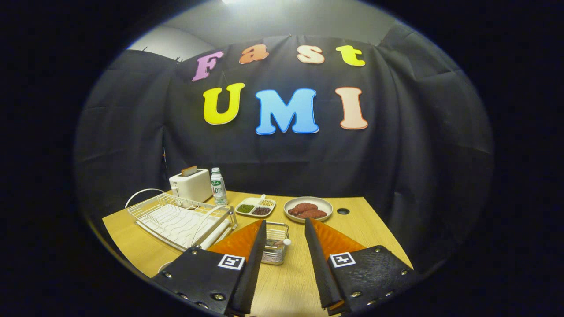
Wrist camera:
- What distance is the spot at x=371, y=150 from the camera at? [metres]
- Estimated at 0.743 m.
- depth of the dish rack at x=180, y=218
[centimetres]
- 41.9 cm or so.
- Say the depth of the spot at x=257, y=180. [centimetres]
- It's 85.0 cm away.
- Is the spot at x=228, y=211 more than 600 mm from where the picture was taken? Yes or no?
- No
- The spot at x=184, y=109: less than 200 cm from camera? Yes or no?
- Yes
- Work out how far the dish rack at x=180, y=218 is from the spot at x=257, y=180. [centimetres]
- Roughly 51.4 cm in a straight line.
